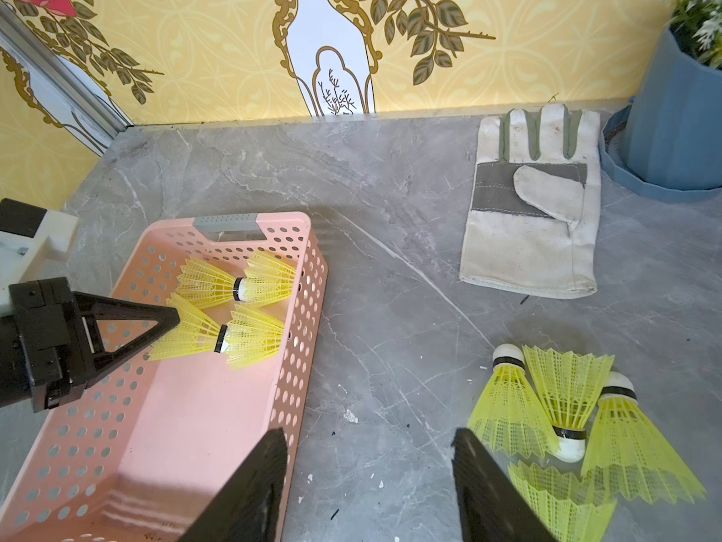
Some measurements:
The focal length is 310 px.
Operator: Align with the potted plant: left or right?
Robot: Right
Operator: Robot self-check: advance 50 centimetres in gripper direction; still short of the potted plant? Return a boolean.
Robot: False
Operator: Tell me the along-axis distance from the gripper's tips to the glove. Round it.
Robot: 28 centimetres
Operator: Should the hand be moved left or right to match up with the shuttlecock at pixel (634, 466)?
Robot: Right
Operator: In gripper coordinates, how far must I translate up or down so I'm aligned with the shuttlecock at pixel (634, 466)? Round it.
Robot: Down by 11 centimetres
